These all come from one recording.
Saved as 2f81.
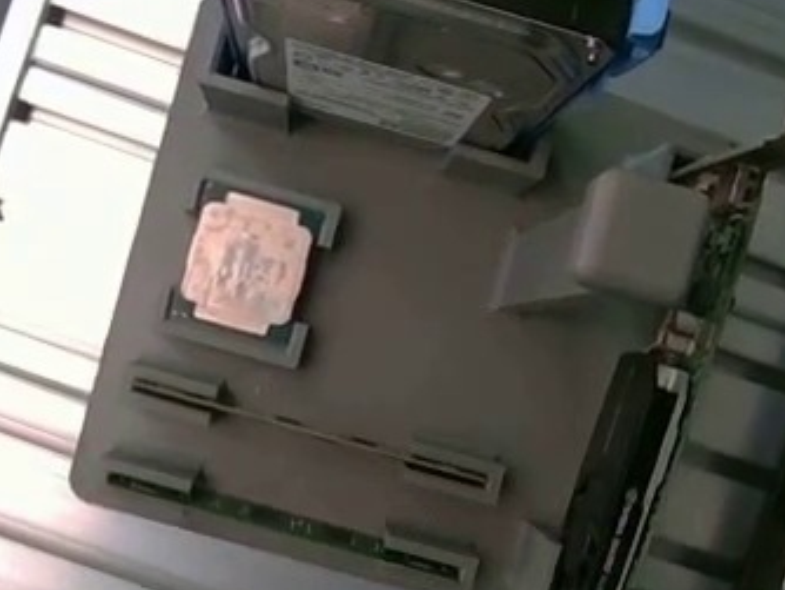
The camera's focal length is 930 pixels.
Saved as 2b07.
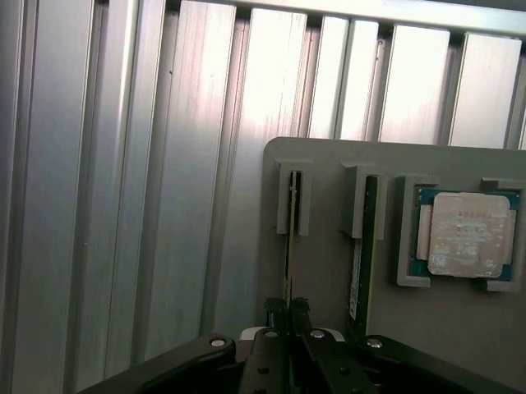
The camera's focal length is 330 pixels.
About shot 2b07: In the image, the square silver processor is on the right.
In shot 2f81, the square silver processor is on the left.
